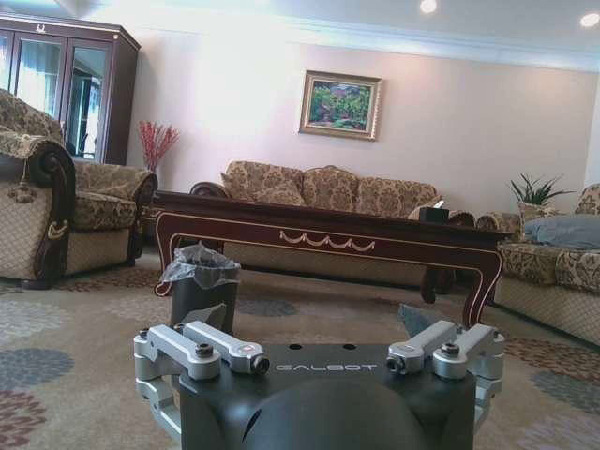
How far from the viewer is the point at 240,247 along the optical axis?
9.321 feet

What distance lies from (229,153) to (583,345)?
328.3cm

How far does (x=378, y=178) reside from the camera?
3.60 m

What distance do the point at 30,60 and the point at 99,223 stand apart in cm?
273.8

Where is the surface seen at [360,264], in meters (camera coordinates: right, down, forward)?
(0.500, 0.289, 2.833)

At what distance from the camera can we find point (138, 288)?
1.91 metres

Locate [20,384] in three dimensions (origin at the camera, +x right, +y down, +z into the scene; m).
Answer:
(-0.630, 0.361, 0.834)

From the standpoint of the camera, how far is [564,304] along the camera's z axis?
1.86m

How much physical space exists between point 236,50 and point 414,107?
1.96 m

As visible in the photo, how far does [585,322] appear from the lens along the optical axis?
1.72 meters

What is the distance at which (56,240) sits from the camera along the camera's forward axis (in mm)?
1670

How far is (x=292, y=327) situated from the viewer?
153.6cm

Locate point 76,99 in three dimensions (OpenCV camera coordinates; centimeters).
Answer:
(-215.2, -125.3, 357.9)

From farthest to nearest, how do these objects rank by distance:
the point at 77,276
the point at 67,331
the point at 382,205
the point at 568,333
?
the point at 382,205, the point at 77,276, the point at 568,333, the point at 67,331

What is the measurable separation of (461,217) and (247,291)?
174.4 cm

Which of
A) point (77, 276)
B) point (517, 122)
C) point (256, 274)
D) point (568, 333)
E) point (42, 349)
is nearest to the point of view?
point (42, 349)

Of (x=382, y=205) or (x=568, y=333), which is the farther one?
(x=382, y=205)

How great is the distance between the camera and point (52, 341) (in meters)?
1.09

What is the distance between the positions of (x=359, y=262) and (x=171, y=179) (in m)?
2.26

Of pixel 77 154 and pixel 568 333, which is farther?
pixel 77 154

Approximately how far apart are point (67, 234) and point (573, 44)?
473.9 cm

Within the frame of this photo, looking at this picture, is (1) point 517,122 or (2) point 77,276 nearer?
(2) point 77,276

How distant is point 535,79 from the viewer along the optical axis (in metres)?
3.78
